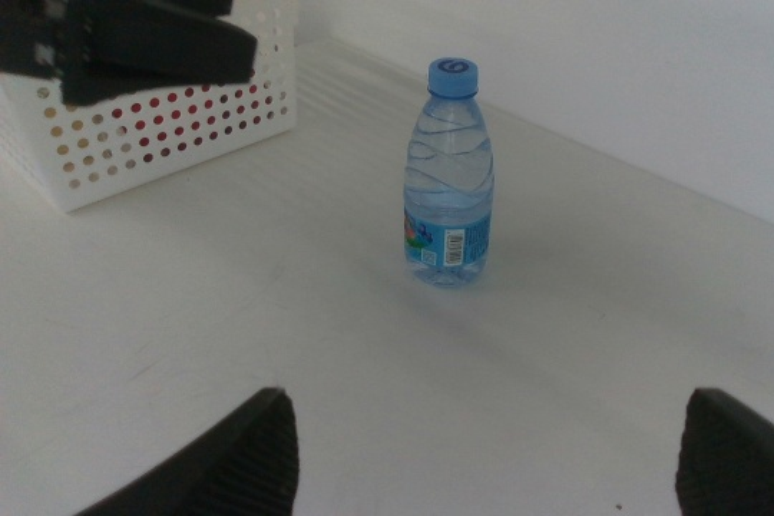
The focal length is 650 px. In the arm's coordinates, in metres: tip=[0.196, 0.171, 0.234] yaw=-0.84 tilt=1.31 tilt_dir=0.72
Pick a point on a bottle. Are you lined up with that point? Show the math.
Bottle: at (450, 181)
Spot straight below the gripper: below the picture
Error right in the picture ≈ -0.007 m
Error up in the picture ≈ 0.298 m
Picture right, in the arm's axes = (cos(yaw), sin(yaw)) = (cos(-0.84), sin(-0.84)) = (0.667, -0.745)
Picture up, in the arm's axes = (-sin(yaw), cos(yaw)) = (0.745, 0.667)
Move = error right · picture right + error up · picture up = -0.007 · (0.667, -0.745) + 0.298 · (0.745, 0.667) = (0.217, 0.204) m
Target = tip + move = (0.196, 0.171) + (0.217, 0.204) = (0.413, 0.375) m
Length of the move = √(0.217² + 0.204²) = 0.298 m
Lined up (within 0.02 m)? 0.298 ≥ 0.02, so no
